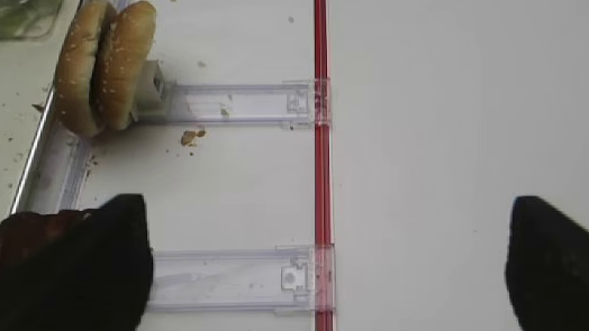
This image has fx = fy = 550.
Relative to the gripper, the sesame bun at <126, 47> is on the left.
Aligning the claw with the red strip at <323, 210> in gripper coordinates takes 3mm left and 133mm down.
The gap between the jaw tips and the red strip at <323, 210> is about 243mm.
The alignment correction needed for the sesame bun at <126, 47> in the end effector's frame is 121mm left and 26mm down.
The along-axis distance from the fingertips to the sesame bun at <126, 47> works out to 218mm.
